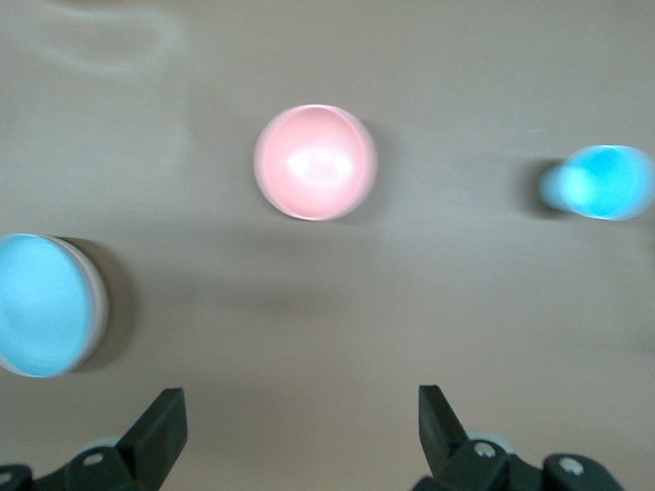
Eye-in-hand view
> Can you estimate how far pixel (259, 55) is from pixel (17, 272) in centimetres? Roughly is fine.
about 43cm
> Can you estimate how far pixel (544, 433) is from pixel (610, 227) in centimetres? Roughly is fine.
about 28cm
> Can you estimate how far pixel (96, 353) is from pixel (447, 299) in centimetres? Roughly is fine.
about 51cm
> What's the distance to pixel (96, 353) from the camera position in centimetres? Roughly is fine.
about 57cm
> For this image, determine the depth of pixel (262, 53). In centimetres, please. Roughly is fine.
about 52cm
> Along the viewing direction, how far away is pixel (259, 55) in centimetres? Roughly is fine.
about 52cm
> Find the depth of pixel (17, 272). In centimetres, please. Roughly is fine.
about 52cm
